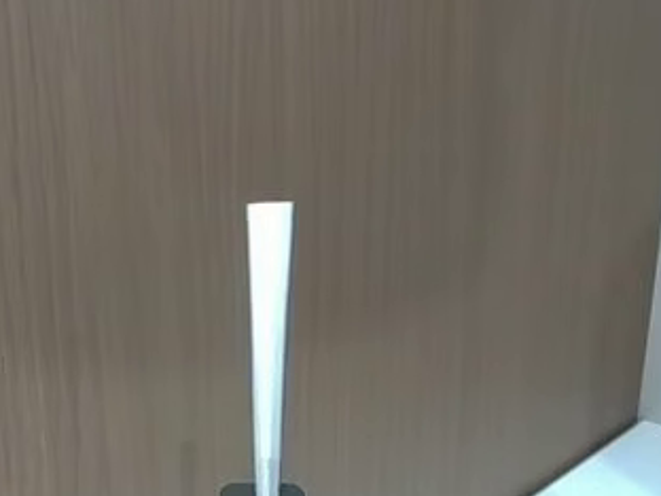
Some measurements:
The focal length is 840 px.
Of the spot at 170,100 and the spot at 429,151, is the latter farther from the camera? Yes or no?
yes
Does the camera see the spot at 206,433 from a shorter distance than the spot at 490,412? Yes or no?
yes
Give me the depth of the spot at 619,117. (in centimeters) Digits only.
61.8
Estimate how far from the lens the spot at 115,240 is. (in centimeters) Digits only.
32.1
